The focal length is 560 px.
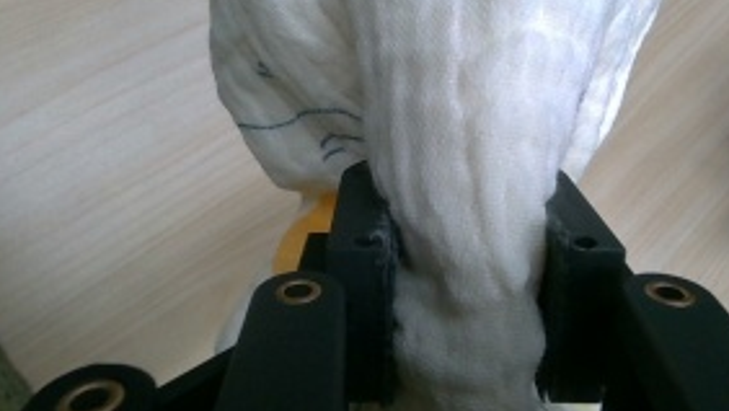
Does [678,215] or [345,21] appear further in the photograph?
[678,215]

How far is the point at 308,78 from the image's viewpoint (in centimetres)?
9.4

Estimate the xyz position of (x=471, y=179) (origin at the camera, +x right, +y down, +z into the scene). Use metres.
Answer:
(0.015, -0.004, 0.080)

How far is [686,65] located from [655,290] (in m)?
0.38

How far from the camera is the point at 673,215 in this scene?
0.35 metres

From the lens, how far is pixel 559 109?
81mm

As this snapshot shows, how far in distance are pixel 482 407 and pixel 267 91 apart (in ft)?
0.22

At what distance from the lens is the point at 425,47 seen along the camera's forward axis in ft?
0.26

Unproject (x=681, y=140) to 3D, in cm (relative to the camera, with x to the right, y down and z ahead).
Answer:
(21.4, -4.3, 36.3)

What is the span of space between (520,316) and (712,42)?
411mm

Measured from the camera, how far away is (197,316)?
0.26 m

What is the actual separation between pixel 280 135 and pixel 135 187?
169mm

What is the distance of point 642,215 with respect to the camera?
341 millimetres

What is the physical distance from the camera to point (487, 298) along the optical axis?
0.08 m

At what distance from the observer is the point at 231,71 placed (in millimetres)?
109

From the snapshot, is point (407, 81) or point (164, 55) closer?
point (407, 81)

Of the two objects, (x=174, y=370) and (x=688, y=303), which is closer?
(x=688, y=303)

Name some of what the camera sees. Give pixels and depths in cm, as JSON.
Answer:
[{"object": "cloth", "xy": [448, 91], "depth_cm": 7.8}]
